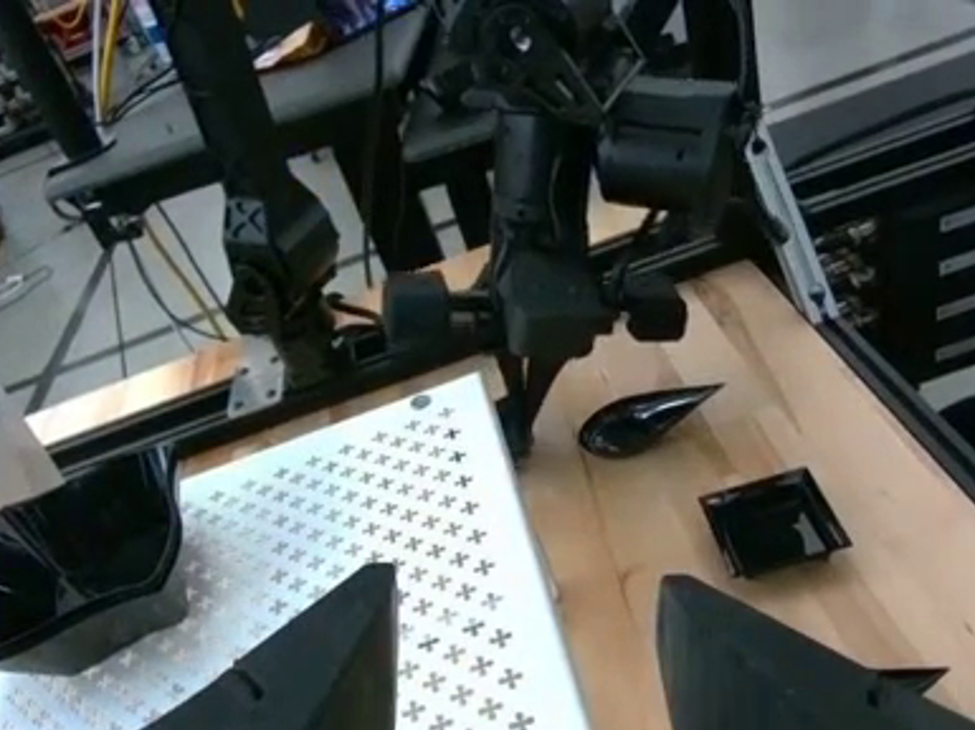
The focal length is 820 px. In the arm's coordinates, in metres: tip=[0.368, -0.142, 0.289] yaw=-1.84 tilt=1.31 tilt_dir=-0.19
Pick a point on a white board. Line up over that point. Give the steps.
White board: at (446, 609)
Spot straight below the gripper: below the picture
Gap right in the picture: about -0.047 m
Gap up in the picture: about 0.120 m
Picture right, in the arm's axes = (cos(yaw), sin(yaw)) = (cos(-1.84), sin(-1.84)) = (-0.266, -0.964)
Picture up, in the arm's axes = (-sin(yaw), cos(yaw)) = (0.964, -0.266)
Move = gap right * picture right + gap up * picture up = -0.047 * (-0.266, -0.964) + 0.120 * (0.964, -0.266) = (0.128, 0.013) m
New position = tip + move = (0.368, -0.142) + (0.128, 0.013) = (0.496, -0.129) m
Length of the move = sqrt(0.128^2 + 0.013^2) = 0.129 m
Lined up before the move (within 0.02 m)? 0.129 >= 0.02, so no
